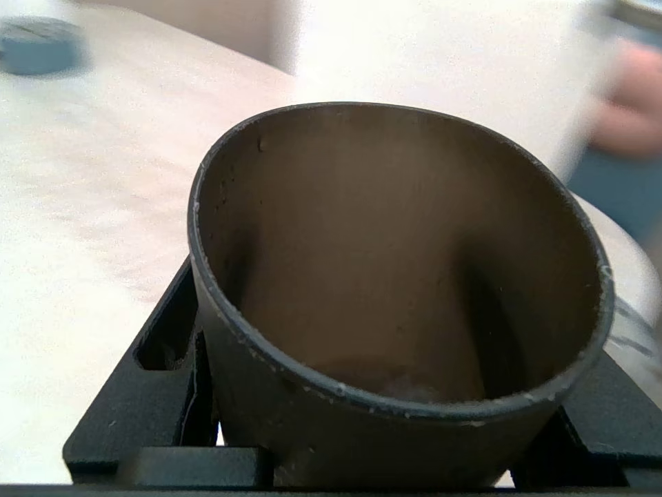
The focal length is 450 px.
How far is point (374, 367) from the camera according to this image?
145 mm

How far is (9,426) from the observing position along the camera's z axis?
26.6 cm

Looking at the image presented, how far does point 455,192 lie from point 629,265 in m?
0.442

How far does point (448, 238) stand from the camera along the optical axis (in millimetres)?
121

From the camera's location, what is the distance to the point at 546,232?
95mm

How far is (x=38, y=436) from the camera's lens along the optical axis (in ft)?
0.865

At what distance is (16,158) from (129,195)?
0.159m

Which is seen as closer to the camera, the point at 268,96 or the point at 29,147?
the point at 29,147

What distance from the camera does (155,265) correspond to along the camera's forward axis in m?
0.397

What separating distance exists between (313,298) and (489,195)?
0.192ft

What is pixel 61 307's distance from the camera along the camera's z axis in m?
0.345

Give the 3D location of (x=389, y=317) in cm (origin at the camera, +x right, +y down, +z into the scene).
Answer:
(1.8, 2.1, 13.9)

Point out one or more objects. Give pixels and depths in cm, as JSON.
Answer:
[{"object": "cup", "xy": [397, 277], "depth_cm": 13.3}]

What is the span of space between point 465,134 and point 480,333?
0.161 feet

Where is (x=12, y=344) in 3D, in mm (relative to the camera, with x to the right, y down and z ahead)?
(-231, 69, 313)

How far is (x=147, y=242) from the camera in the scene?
1.382 feet

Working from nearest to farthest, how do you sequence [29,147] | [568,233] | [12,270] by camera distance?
[568,233] < [12,270] < [29,147]

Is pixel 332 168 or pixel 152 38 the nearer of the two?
pixel 332 168
